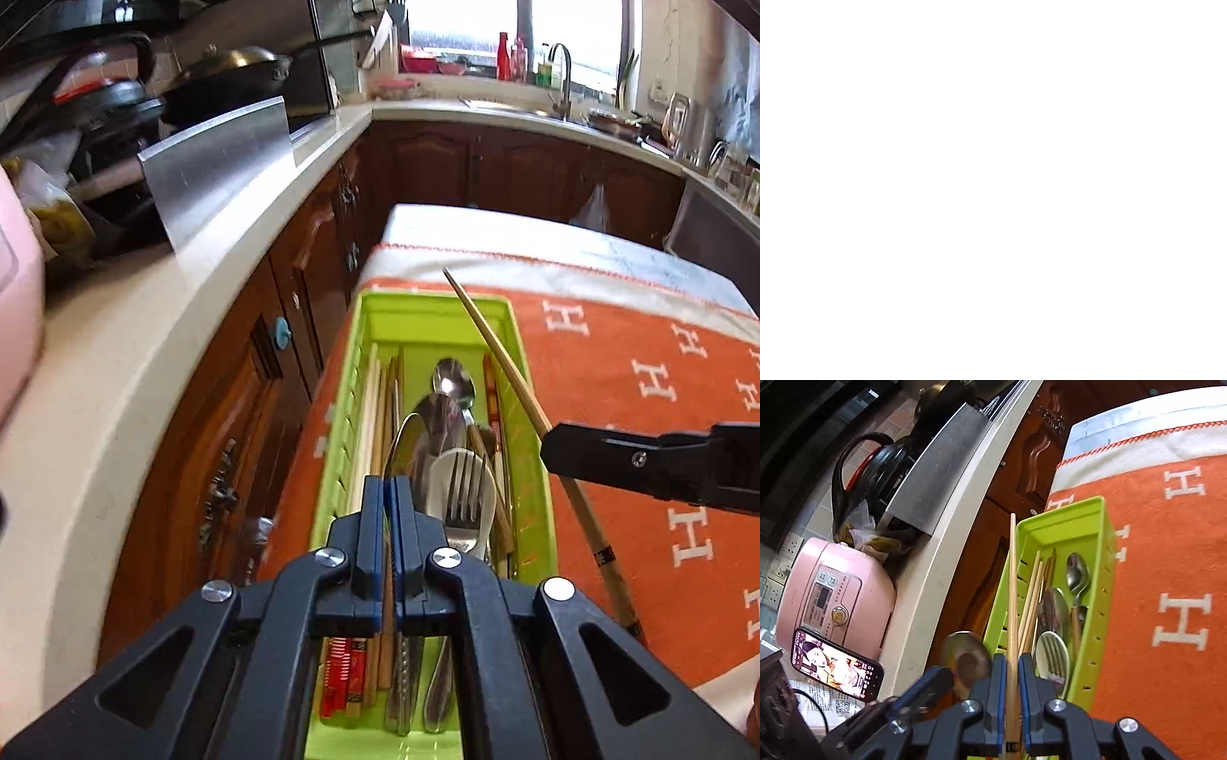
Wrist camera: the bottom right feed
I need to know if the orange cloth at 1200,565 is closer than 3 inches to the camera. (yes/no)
no

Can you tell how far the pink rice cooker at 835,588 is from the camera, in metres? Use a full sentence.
In this image, the depth of the pink rice cooker at 835,588 is roughly 0.30 metres.

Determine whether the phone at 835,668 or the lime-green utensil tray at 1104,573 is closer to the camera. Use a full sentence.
Weighing the phone at 835,668 against the lime-green utensil tray at 1104,573 for camera distance, the nearer is the lime-green utensil tray.

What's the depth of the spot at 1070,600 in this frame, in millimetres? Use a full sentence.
The estimated depth of the spot at 1070,600 from the camera is 226 millimetres.

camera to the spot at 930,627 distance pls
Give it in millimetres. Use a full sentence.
Relative to the camera, the spot at 930,627 sits at a depth of 297 millimetres.

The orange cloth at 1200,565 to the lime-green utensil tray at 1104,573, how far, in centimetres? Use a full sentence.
The actual distance between the orange cloth at 1200,565 and the lime-green utensil tray at 1104,573 is close to 9 centimetres.

